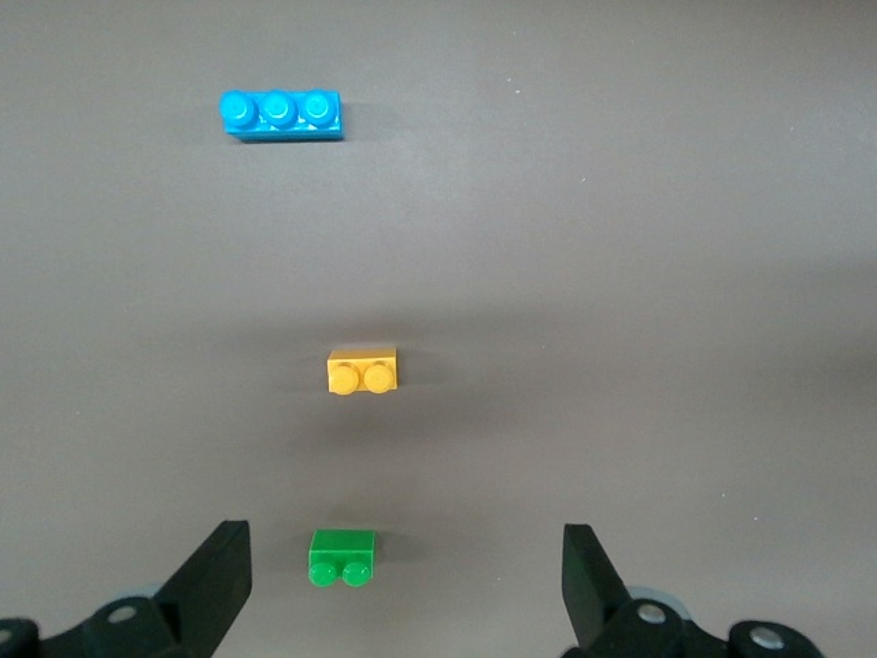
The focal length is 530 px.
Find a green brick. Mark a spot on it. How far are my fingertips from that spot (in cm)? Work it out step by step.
Where the fingertips would meet: at (409, 535), depth ≈ 16.4 cm
Green brick: at (343, 554), depth ≈ 52.2 cm
Ahead = object depth − fingertip depth = 52.2 − 16.4 = 35.8 cm
Right of the fingertips ≈ -8.8 cm
Down from the fingertips ≈ 15.4 cm
Straight-line distance = √(ahead² + right² + down²) = √(35.8² + (-8.8)² + 15.4²) = 40.0 cm
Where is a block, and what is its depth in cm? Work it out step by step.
Position in the image: (278, 115)
Edge pixels: (221, 115), (340, 115)
Size in the image = 340 − 221 = 119 px
Physical size ≈ 9.4 cm
Depth = focal length × physical size / size in the image = 530 × 9.4 / 119 = 41.9 cm
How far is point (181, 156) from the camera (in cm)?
46.9
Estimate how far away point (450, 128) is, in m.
0.485
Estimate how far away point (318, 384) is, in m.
0.525
